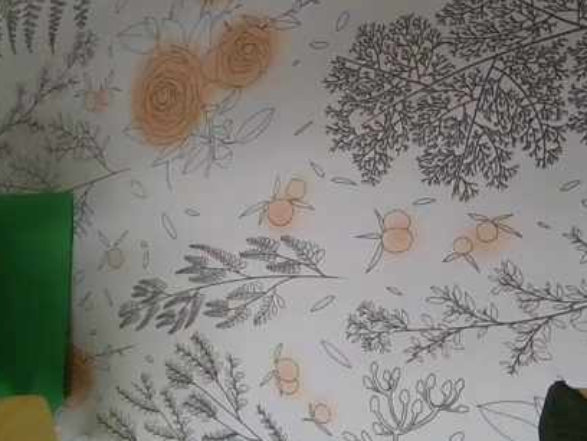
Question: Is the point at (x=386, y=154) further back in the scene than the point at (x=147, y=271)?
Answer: No

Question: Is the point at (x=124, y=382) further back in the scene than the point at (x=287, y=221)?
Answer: Yes

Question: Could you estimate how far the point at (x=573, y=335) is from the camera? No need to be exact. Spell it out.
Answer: Seventeen centimetres

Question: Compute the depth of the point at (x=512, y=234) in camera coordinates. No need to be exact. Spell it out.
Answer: Eighteen centimetres

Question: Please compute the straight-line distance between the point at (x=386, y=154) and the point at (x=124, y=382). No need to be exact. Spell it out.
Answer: Sixteen centimetres

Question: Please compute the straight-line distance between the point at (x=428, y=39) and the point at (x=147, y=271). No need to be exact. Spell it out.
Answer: Fifteen centimetres

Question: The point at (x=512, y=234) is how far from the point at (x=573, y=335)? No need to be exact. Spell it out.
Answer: Three centimetres

